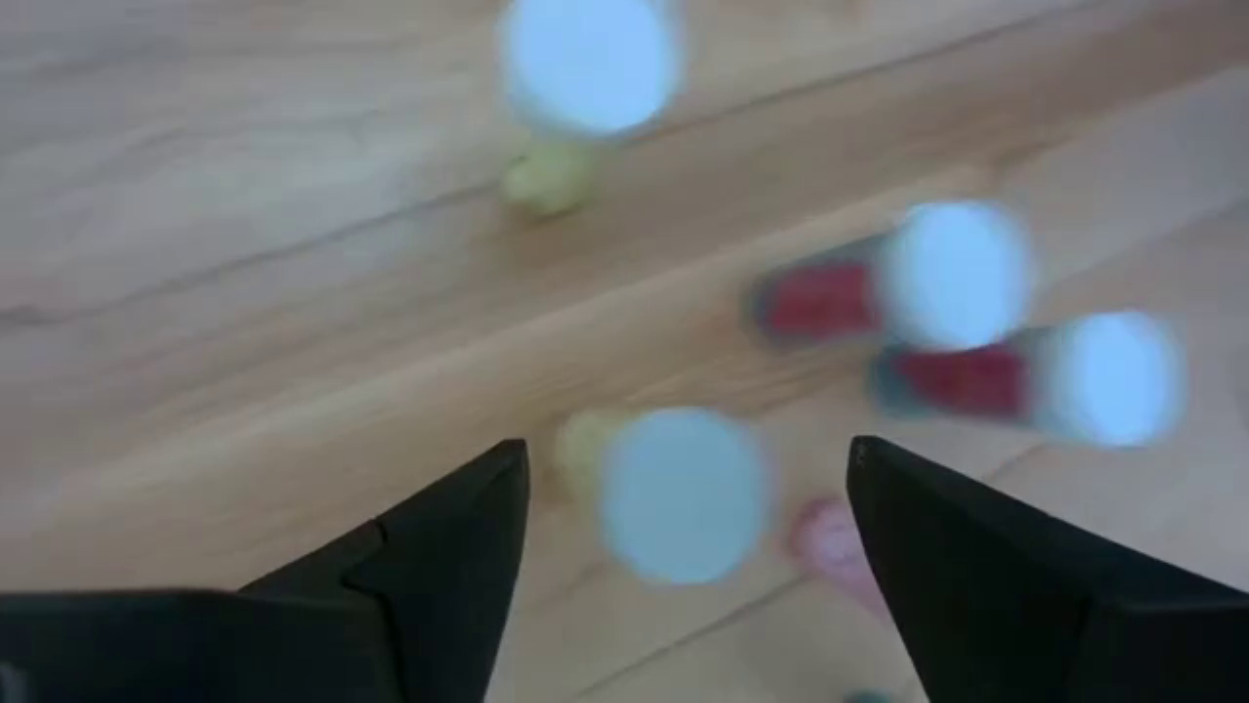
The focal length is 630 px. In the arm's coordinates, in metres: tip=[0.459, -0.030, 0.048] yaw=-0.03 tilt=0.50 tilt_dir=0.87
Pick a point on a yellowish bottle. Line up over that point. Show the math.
Yellowish bottle: pixel (676, 495)
Where the gripper would land: (688, 468)
Gap right in the picture ≈ -0.009 m
Gap up in the picture ≈ -0.001 m
Picture right, in the arm's axes = (cos(yaw), sin(yaw)) = (cos(-0.03), sin(-0.03)) = (1.000, -0.030)
Picture up, in the arm's axes = (-sin(yaw), cos(yaw)) = (0.030, 1.000)
Move = gap right · picture right + gap up · picture up = -0.009 · (1.000, -0.030) + (-0.001) · (0.030, 1.000) = (-0.009, -0.001) m
Target = tip + move = (0.459, -0.030) + (-0.009, -0.001) = (0.450, -0.031) m
Distance to move = √((-0.009)² + (-0.001)²) = 0.009 m
Lined up to begin with (within 0.02 m)? 0.009 < 0.02, so yes
